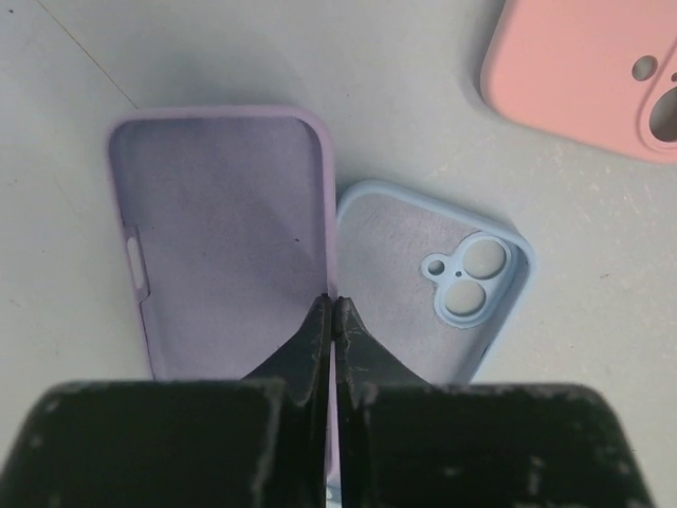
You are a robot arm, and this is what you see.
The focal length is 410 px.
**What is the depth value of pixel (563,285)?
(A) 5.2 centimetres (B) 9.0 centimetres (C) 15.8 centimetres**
C

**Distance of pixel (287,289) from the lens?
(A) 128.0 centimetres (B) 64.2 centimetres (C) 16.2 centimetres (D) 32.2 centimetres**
C

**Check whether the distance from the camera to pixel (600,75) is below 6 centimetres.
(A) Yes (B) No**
B

